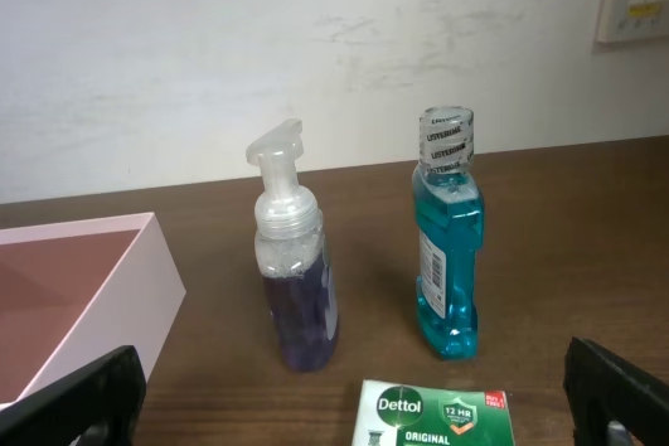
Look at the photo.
Query: how far left-right is the green Dettol soap box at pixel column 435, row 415 relative to the hand
A: left 54 mm
B: right 54 mm
Result: B: right 54 mm
Query: tcp to the purple pump bottle at pixel column 292, row 276 along the approach axis, how far
A: 425 mm
B: 723 mm
C: 250 mm
D: 147 mm
Result: D: 147 mm
Query: What's the horizontal offset of the purple pump bottle at pixel column 292, row 276 from the tool tip in this view?
A: right 30 mm
B: left 30 mm
Result: B: left 30 mm
Query: In the photo, does the blue mouthwash bottle at pixel column 446, row 245 appear to the left of the hand?
A: No
B: Yes
Result: A: No
Query: Forward gap along the gripper's pointing direction between gripper tips and the blue mouthwash bottle at pixel column 446, row 245?
A: 144 mm
B: 33 mm
C: 69 mm
Result: A: 144 mm
Query: For the gripper to line up with the green Dettol soap box, what vertical move in the end effector's frame is needed?
A: up 127 mm
B: down 127 mm
Result: B: down 127 mm
